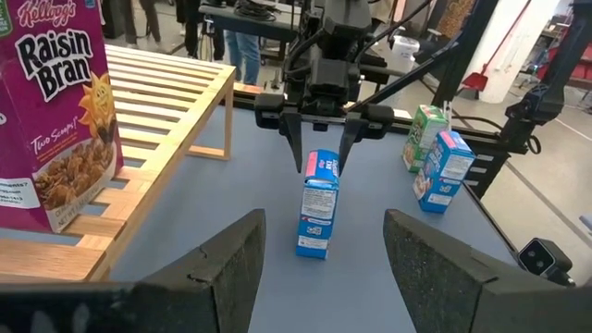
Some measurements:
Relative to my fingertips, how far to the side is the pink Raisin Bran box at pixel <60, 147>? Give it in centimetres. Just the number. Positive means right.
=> -13.4
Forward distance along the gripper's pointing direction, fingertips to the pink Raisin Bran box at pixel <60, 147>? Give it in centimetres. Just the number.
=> 5.1
